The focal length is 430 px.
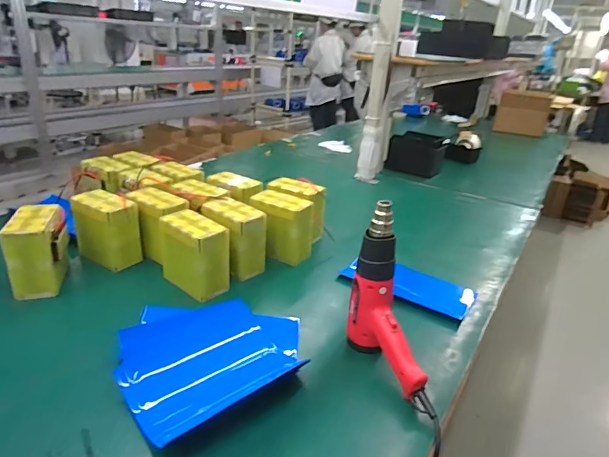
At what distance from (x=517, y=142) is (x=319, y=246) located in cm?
201.0

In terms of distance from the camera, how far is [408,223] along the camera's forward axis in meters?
1.25

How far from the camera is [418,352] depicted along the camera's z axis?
2.554 feet

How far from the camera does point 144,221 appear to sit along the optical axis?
37.82 inches

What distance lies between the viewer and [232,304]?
827 mm

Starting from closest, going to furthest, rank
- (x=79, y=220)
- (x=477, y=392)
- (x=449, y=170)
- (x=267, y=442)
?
1. (x=267, y=442)
2. (x=79, y=220)
3. (x=477, y=392)
4. (x=449, y=170)

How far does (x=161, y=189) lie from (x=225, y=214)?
233mm

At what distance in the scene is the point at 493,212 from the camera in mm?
1370

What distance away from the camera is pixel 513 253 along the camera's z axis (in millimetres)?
1072

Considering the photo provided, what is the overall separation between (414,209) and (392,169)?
0.41 meters

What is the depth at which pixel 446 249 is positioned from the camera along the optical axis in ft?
3.62

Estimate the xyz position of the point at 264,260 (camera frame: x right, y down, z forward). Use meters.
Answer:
(-0.090, 0.073, 0.976)

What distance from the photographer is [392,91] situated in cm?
152.2

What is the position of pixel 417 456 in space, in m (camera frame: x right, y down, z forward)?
(0.150, 0.301, 0.562)

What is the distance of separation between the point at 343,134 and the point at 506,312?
4.780 ft

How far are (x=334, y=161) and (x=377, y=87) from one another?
45.1cm

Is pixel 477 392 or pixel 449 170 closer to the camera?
pixel 477 392

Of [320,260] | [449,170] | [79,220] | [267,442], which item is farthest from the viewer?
[449,170]

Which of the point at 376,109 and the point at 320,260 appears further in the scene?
the point at 376,109

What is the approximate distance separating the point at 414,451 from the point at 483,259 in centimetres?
61.1

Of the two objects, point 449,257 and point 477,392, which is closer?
point 449,257

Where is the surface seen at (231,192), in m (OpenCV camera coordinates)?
(-0.177, -0.087, 1.045)

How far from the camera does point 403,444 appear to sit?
580mm
